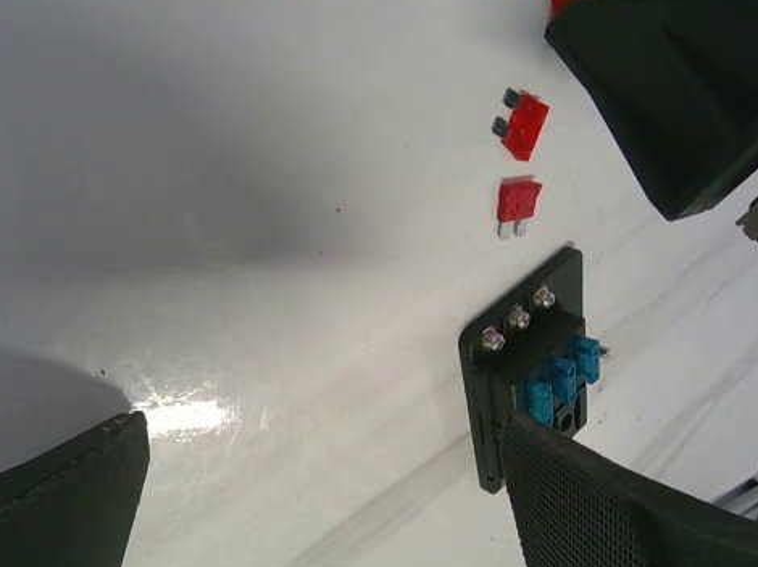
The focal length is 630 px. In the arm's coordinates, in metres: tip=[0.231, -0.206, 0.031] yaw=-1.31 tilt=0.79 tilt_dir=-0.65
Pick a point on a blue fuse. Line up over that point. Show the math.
Blue fuse: pixel (586, 348)
Going straight down, the gripper lands at: (237, 380)
Offset right in the image ≈ 0.134 m
Offset up in the image ≈ -0.019 m (measured in the arm's xy plane; from this camera angle, the point appears above the landing spot)
Image right, in the arm's axes = (cos(yaw), sin(yaw)) = (cos(-1.31), sin(-1.31)) = (0.258, -0.966)
Image up, in the arm's axes = (-sin(yaw), cos(yaw)) = (0.966, 0.258)
Move = offset right * image right + offset up * image up = 0.134 * (0.258, -0.966) + (-0.019) * (0.966, 0.258) = (0.016, -0.134) m
Goal = tip + move = (0.231, -0.206) + (0.016, -0.134) = (0.247, -0.340) m
Distance to move = sqrt(0.016^2 + (-0.134)^2) = 0.135 m
Lined up before the move (within 0.02 m)? 0.135 >= 0.02, so no
